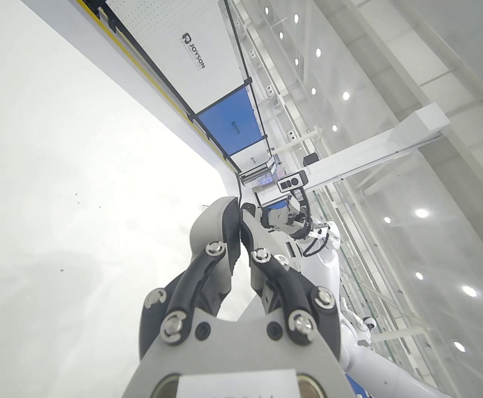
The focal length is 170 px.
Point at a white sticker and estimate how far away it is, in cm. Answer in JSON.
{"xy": [265, 383], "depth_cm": 5.1}
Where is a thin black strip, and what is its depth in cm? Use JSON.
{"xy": [247, 82], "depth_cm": 220.8}
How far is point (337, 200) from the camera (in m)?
5.517
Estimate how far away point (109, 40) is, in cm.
143.4
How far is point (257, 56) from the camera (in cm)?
535.9
